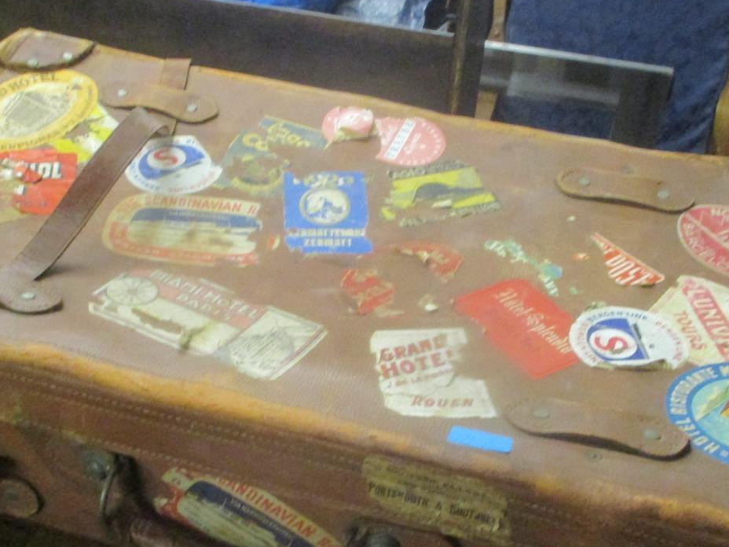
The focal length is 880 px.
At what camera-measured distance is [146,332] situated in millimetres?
698

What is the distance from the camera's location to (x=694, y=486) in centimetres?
59

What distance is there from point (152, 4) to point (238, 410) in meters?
0.87

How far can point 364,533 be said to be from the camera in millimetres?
679

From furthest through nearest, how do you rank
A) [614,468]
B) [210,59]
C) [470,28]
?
[210,59], [470,28], [614,468]

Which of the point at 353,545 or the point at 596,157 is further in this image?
the point at 596,157

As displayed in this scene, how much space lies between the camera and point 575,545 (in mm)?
618

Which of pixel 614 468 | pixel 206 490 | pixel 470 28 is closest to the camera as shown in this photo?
pixel 614 468

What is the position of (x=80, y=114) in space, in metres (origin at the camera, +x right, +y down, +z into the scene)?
(-0.30, -0.17, 0.92)

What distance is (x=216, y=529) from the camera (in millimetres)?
745

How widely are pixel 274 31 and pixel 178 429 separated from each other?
0.79 m

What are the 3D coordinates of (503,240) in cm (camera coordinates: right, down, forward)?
(13, -3, 82)

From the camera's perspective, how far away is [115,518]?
0.72m

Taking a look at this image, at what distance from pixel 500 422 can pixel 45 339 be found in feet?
1.17

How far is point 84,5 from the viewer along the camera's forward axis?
4.36ft

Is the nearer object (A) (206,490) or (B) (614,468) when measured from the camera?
(B) (614,468)

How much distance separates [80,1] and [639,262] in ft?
3.10

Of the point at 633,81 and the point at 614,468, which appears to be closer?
the point at 614,468

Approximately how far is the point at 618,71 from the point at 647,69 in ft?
0.14

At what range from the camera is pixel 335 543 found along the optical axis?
72cm

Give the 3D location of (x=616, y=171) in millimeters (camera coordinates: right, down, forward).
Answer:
(252, -101, 890)

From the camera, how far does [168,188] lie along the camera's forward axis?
86 centimetres

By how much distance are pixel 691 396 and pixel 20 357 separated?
512 millimetres
